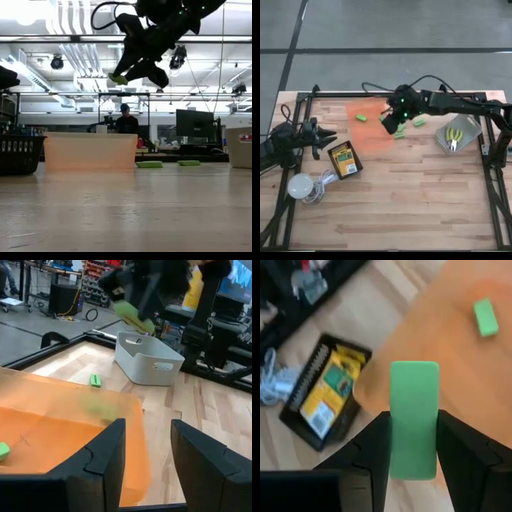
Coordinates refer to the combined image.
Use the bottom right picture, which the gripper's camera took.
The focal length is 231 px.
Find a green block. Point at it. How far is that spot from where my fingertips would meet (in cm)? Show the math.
Where the fingertips would meet: at (417, 424), depth ≈ 10.9 cm
Green block: at (413, 411), depth ≈ 10.2 cm
Ahead = object depth - fingertip depth = 10.2 - 10.9 = -0.7 cm
Right of the fingertips ≈ -0.2 cm
Down from the fingertips ≈ -0.7 cm
Total distance = sqrt(ahead^2 + right^2 + down^2) = sqrt((-0.7)^2 + (-0.2)^2 + (-0.7)^2) = 1.0 cm
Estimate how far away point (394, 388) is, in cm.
10.3
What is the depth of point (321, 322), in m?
0.46
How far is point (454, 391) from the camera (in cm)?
29.8
